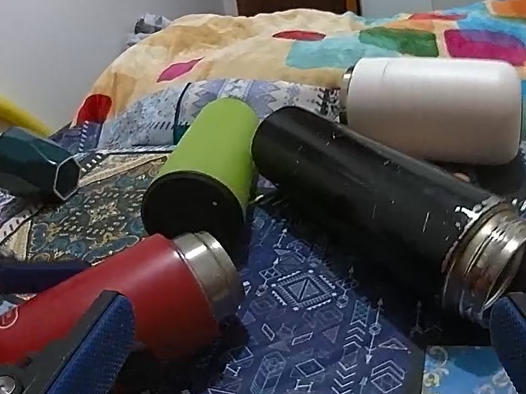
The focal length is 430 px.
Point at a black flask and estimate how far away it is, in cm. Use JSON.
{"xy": [392, 219], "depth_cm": 19.5}
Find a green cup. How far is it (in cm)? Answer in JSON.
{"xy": [200, 178], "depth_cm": 23.2}
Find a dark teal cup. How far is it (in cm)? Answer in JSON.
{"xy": [35, 165], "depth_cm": 34.2}
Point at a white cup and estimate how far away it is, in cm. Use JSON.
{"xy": [433, 117], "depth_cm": 29.2}
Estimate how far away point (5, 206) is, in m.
0.375
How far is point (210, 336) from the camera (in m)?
0.172
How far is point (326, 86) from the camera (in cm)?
59.8
